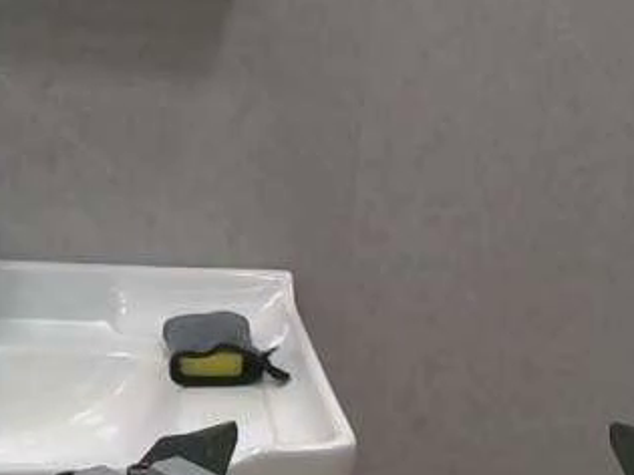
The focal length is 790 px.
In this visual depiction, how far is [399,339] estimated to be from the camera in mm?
1115

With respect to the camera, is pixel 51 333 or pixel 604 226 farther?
pixel 604 226

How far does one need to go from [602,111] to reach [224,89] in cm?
52.8

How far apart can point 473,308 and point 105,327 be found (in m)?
0.502

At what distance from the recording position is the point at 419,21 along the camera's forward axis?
1.031 meters

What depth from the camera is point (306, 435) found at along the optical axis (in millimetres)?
651

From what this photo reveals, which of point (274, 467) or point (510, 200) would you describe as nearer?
point (274, 467)

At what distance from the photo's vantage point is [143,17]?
978 mm

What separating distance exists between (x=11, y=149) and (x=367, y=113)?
44.1cm

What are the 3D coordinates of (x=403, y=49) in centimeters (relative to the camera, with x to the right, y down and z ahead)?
(11.4, -24.6, 103.5)

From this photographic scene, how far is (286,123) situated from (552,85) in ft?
1.224

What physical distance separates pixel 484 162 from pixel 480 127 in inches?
1.88

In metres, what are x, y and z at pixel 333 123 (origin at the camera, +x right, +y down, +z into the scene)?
(0.022, -0.148, 1.040)

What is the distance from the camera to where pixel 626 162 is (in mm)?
1115

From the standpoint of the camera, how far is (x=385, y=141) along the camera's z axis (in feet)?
3.464

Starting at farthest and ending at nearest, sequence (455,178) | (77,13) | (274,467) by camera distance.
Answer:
1. (455,178)
2. (77,13)
3. (274,467)

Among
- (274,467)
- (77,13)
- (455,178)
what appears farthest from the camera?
(455,178)

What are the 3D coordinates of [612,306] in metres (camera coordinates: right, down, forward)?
(0.447, 0.105, 1.155)

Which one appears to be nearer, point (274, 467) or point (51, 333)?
point (274, 467)

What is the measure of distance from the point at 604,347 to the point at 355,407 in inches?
15.49

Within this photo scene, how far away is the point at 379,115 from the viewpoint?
104.7 cm

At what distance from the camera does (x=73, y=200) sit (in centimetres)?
100.7

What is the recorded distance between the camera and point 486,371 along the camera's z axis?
1144 millimetres
